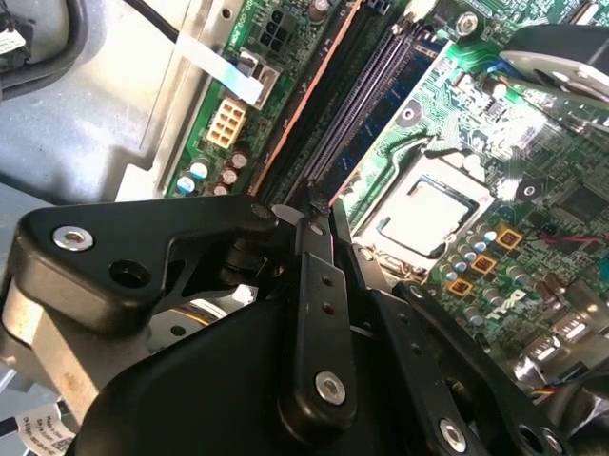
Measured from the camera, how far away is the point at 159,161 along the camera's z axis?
18.7 cm

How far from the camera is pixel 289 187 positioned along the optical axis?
17.5 cm

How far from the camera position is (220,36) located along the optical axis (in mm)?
158

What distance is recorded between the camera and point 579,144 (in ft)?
0.565

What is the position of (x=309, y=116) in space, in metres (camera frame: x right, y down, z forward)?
(0.003, -0.047, 0.159)

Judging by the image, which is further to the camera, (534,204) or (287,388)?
(534,204)

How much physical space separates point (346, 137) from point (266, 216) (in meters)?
0.065

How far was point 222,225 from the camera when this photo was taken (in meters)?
0.097

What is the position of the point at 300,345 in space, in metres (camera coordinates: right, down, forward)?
(-0.001, 0.022, 0.069)

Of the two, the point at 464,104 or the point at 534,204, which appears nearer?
the point at 464,104

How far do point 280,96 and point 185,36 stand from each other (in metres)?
0.042

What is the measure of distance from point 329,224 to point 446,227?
2.96 inches

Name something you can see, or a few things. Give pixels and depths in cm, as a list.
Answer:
- motherboard [495, 124]: 16.7 cm

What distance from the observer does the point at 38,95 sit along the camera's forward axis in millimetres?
176

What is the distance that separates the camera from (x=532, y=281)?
0.699ft

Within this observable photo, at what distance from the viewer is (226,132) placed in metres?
0.158

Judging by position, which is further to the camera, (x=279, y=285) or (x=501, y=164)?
(x=501, y=164)

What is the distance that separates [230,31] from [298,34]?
2.7cm
